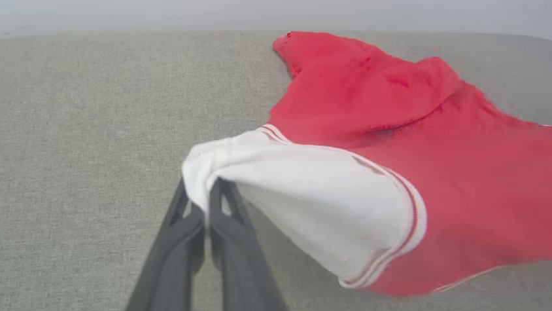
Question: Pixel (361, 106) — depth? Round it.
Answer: around 14 inches

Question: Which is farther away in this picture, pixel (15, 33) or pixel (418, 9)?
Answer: pixel (418, 9)

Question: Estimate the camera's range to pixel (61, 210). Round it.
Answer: around 10 inches

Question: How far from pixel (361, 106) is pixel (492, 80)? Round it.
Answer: around 10 inches

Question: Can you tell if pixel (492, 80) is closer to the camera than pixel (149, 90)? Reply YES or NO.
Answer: NO

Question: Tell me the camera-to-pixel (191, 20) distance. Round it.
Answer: around 24 inches

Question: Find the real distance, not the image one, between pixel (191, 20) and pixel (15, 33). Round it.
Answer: around 13 inches

